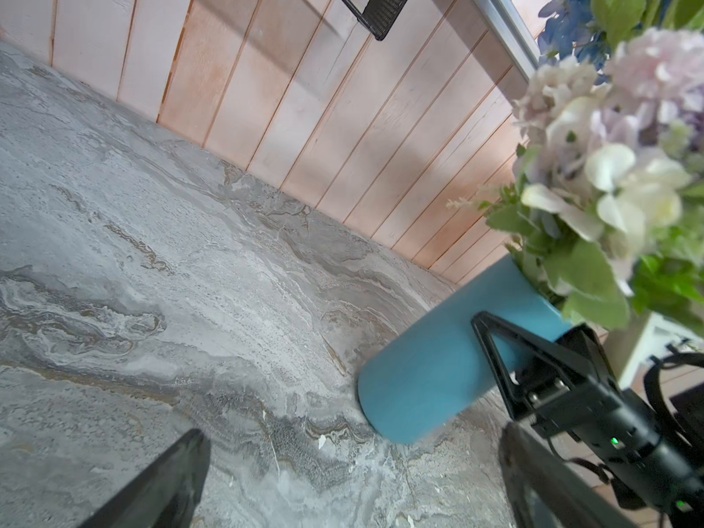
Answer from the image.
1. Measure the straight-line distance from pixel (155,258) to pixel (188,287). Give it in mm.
41 mm
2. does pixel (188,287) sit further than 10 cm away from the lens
yes
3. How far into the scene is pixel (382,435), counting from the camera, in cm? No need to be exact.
32 cm
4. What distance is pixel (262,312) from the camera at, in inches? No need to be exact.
13 in
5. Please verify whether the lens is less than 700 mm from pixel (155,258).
yes
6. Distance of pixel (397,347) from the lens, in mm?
312 mm
